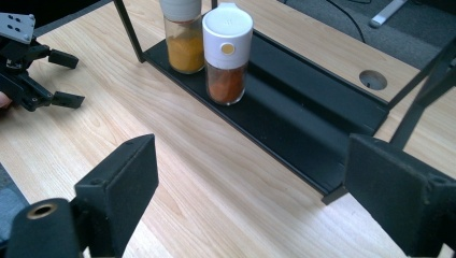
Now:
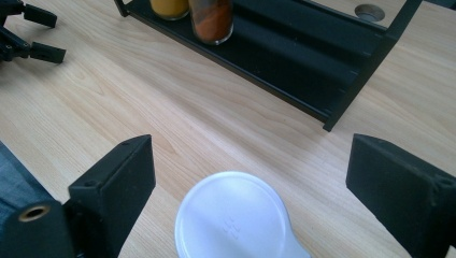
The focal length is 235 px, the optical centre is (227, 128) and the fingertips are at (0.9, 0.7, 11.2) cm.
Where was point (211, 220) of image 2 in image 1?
out of view
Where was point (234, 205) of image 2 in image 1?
out of view
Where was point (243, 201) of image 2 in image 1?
out of view
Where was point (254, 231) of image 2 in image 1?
out of view
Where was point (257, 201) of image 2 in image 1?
out of view
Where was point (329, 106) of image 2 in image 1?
[329, 180]
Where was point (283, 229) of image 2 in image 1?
out of view
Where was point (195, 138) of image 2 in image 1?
[201, 200]
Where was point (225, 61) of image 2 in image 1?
[233, 124]
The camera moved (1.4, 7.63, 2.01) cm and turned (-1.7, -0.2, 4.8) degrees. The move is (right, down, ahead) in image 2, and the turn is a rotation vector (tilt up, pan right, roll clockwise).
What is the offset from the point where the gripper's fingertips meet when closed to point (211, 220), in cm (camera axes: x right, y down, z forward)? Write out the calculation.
Match in image 1: out of view, so can't triangulate
Depth: about 12.0 cm
Right of the camera = (x - centre x) * depth / focal length = (211 - 227) * 12.0 / 235 = -0.8 cm
Down from the camera = (y - centre y) * depth / focal length = (220 - 128) * 12.0 / 235 = 4.7 cm
From the fingertips = (right, down, depth) - fingertips = (-0.8, 4.7, 12.0) - (0.9, 0.7, 11.2) = (-1.7, 4.0, 0.8) cm
If I closed now, would that point be between the fingertips? no
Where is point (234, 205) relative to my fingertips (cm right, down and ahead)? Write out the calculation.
Match in image 1: out of view, so can't triangulate
Depth: about 12.3 cm
Right of the camera = (x - centre x) * depth / focal length = (234 - 227) * 12.3 / 235 = 0.4 cm
Down from the camera = (y - centre y) * depth / focal length = (205 - 128) * 12.3 / 235 = 4.0 cm
From the fingertips = (right, down, depth) - fingertips = (0.4, 4.0, 12.3) - (0.9, 0.7, 11.2) = (-0.5, 3.3, 1.1) cm
If I closed now, would that point be between the fingertips? no
